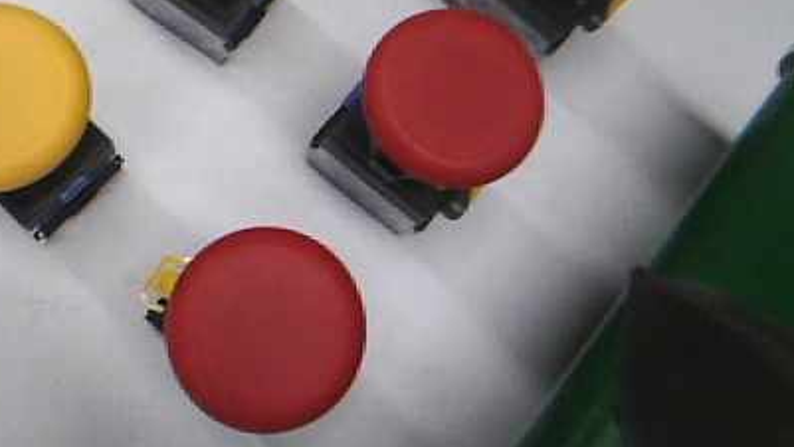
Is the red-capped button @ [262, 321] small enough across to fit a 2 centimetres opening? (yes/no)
No.
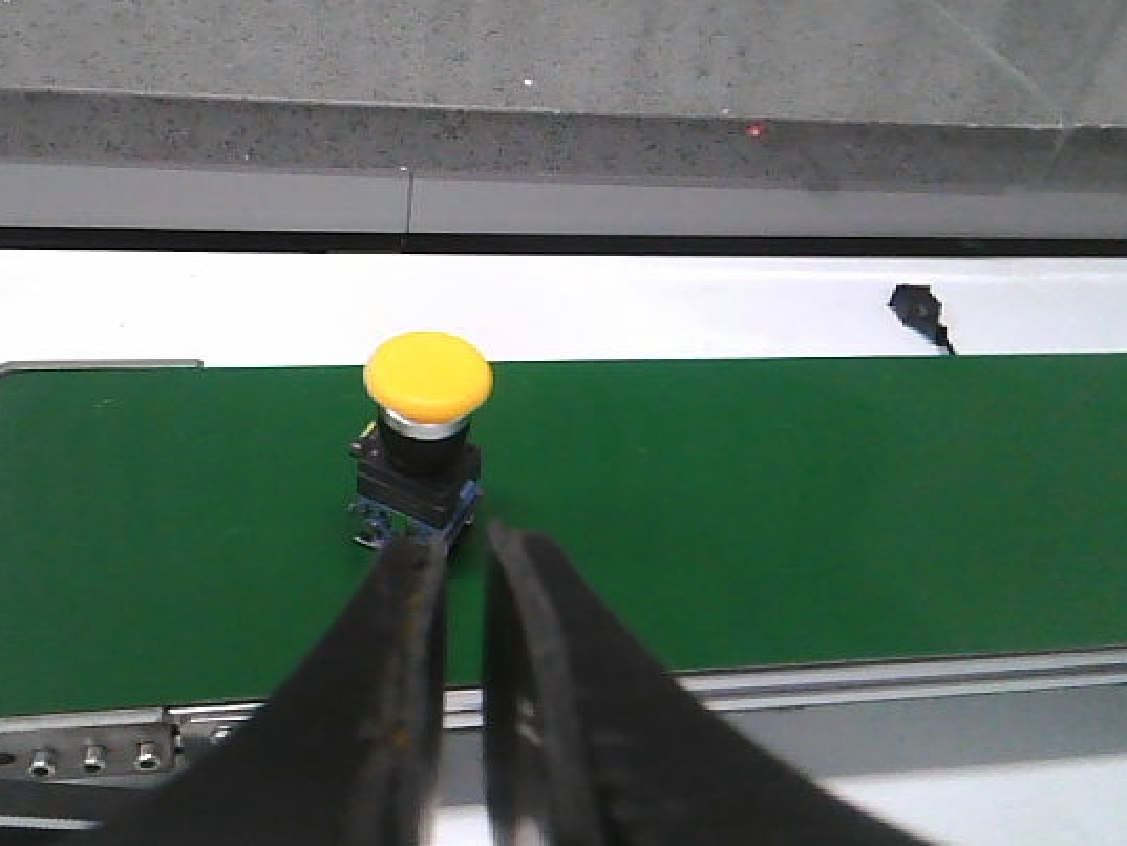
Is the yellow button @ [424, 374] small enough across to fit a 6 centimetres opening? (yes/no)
Yes.
